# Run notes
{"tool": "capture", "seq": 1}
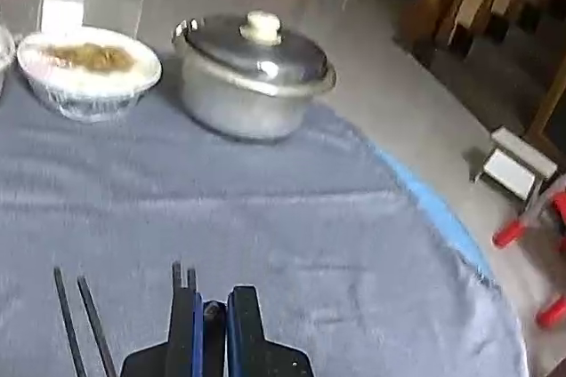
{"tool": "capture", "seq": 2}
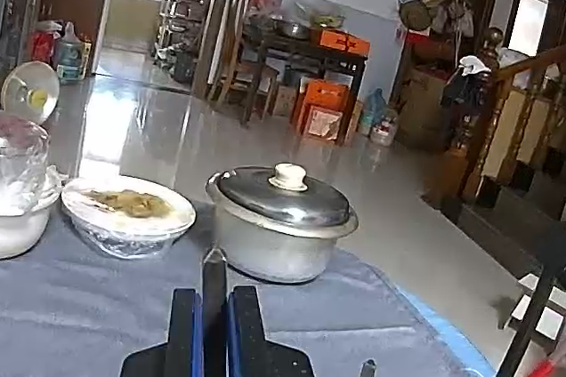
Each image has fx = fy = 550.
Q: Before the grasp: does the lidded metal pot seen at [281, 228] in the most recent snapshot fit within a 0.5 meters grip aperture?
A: yes
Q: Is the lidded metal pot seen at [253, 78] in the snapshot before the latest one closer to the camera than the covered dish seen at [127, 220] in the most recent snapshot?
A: yes
